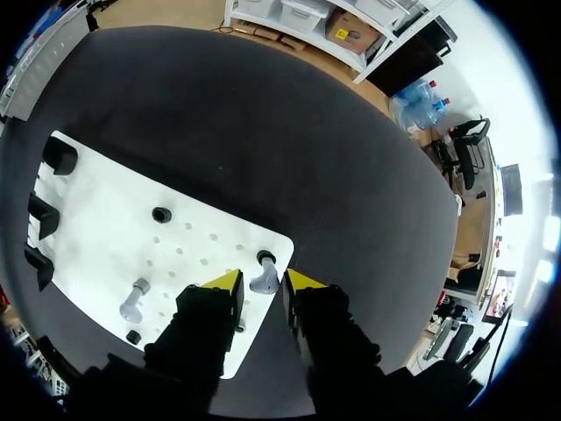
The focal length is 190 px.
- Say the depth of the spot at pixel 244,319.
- 126 mm
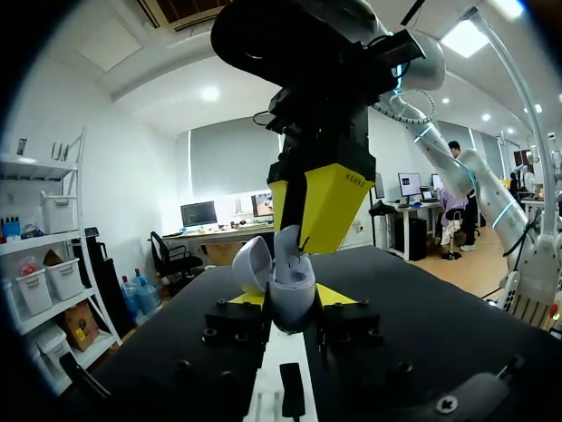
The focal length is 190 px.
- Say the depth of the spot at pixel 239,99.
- 2331 mm
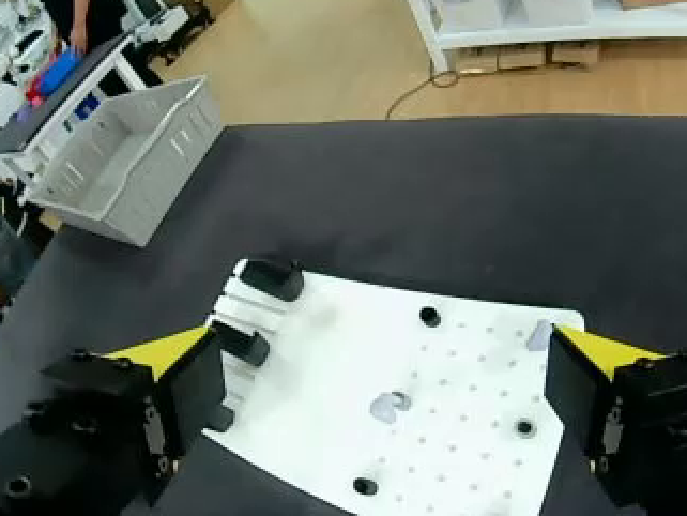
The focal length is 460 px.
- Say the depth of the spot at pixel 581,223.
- 287 mm
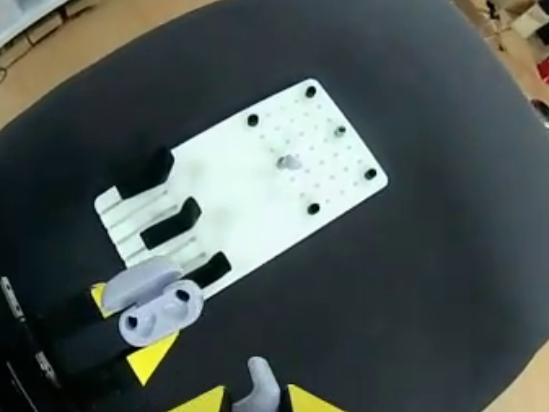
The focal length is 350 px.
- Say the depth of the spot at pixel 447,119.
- 424 mm
